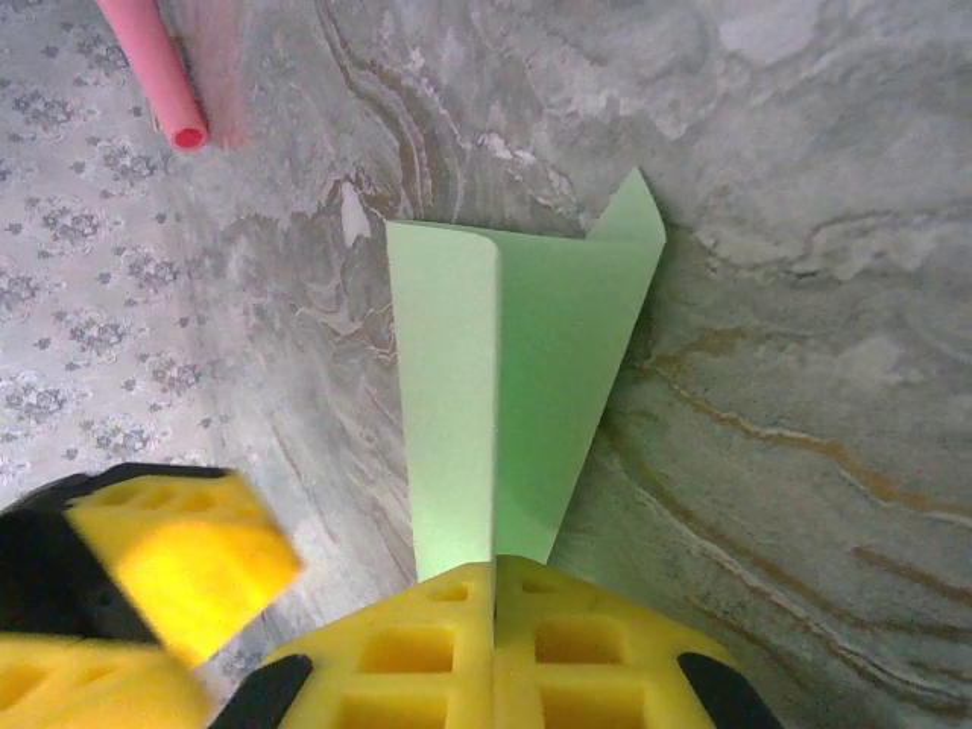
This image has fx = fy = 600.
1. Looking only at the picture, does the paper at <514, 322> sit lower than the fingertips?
no
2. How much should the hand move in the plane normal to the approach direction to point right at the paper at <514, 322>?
right: 3 millimeters, up: 38 millimeters
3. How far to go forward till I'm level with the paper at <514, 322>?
18 millimeters
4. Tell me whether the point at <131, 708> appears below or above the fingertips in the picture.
below
